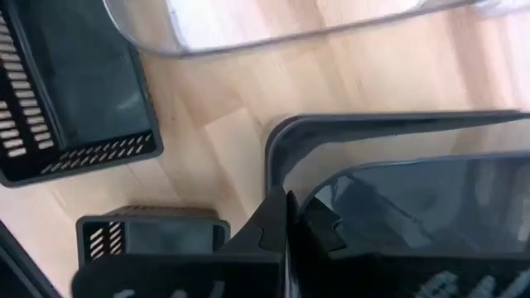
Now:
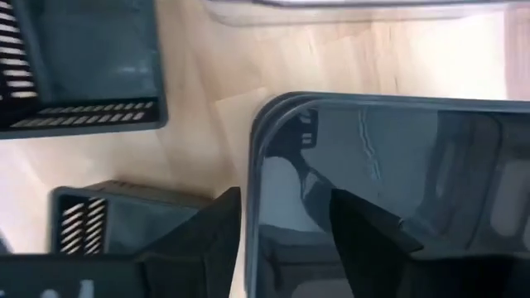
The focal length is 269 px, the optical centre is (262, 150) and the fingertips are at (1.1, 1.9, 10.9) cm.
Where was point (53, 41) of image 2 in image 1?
[62, 98]
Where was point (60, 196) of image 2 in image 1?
[83, 224]
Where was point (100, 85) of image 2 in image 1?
[105, 126]
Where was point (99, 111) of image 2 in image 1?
[107, 149]
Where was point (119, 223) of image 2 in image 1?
[137, 241]
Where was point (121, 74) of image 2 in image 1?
[121, 114]
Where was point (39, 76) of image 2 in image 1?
[54, 128]
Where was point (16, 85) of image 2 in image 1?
[39, 139]
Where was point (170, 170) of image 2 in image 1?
[174, 191]
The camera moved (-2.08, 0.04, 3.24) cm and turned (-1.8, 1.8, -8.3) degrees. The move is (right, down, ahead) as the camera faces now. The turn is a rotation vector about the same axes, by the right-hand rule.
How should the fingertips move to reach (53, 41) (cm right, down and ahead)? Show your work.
Same point in image 1: (62, 98)
Lens distortion: small
Corrected for the turn = (62, 98) rotated by (1.8, -1.8, 8.3) degrees = (57, 58)
Disparity in y = 58 - 41 = 17 px
Pixels from centre = 58 - 150 = -92 px
Depth = (focal length × move down - pixels from centre × move ahead) / disparity = (269 × 0.04 - (-92) × 3.24) / 17 = (10.76 - (-298.08)) / 17 = 308.84 / 17 = 18.2 cm
Right of the camera ≈ -14.4 cm
Down from the camera ≈ -7.5 cm
From the fingertips = (right, down, depth) - fingertips = (-14.4, -7.5, 18.2) - (1.1, 1.9, 10.9) = (-15.5, -9.4, 7.3) cm
Between the fingers? no
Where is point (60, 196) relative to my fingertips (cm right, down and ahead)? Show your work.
Same point in image 1: (83, 224)
Lens distortion: small
Corrected for the turn = (83, 224) rotated by (1.8, -1.8, 8.3) degrees = (63, 189)
Disparity in y = 189 - 196 = -7 px, too small to triangulate
Estimated depth ≈ 16.0 cm
Right of the camera ≈ -12.2 cm
Down from the camera ≈ 2.8 cm
From the fingertips = (right, down, depth) - fingertips = (-12.2, 2.8, 16.0) - (1.1, 1.9, 10.9) = (-13.3, 0.9, 5.1) cm
Between the fingers? no
